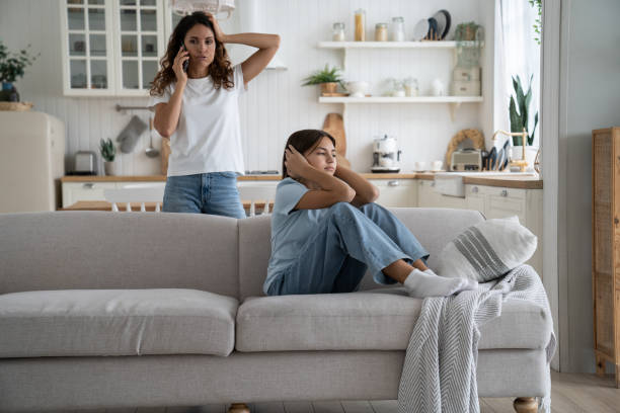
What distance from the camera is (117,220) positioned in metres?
2.41

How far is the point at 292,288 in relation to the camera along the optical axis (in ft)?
6.86

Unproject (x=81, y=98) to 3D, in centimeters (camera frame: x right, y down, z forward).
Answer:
(-196, -92, 533)

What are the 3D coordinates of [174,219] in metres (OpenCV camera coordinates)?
(-0.52, 0.05, 2.41)

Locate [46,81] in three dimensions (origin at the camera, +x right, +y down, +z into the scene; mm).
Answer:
(-2245, -1065, 5297)

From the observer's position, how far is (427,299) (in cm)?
187

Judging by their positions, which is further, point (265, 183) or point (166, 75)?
point (265, 183)

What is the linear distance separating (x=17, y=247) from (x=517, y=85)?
3508 mm

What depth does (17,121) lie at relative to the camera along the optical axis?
4.71 m

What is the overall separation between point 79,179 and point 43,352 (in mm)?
3316

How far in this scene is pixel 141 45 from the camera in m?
5.07

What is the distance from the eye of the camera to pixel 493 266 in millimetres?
2090

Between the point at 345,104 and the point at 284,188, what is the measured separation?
3348 mm

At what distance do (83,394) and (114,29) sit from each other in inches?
153

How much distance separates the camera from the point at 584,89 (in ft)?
8.69

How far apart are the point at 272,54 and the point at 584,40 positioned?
1.32 metres

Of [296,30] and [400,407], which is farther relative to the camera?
[296,30]

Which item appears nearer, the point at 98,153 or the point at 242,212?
the point at 242,212

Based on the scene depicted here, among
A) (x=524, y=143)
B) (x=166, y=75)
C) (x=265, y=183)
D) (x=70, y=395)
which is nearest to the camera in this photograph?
(x=70, y=395)

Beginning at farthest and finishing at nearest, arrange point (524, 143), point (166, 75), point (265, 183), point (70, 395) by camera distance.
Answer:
point (265, 183), point (524, 143), point (166, 75), point (70, 395)

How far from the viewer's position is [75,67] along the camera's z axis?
504 cm

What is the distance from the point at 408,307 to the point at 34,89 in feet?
14.9

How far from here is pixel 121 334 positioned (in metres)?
1.80
